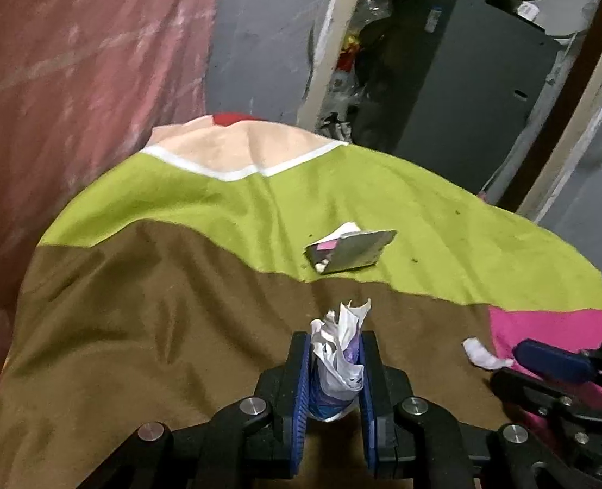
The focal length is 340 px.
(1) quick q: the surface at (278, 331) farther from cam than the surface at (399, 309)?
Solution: no
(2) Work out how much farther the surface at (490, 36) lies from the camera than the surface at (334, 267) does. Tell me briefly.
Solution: Looks like 59.0 centimeters.
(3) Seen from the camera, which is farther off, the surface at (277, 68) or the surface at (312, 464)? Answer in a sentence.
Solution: The surface at (277, 68) is more distant.
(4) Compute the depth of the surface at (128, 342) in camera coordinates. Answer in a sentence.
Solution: That's 12.8 centimeters.
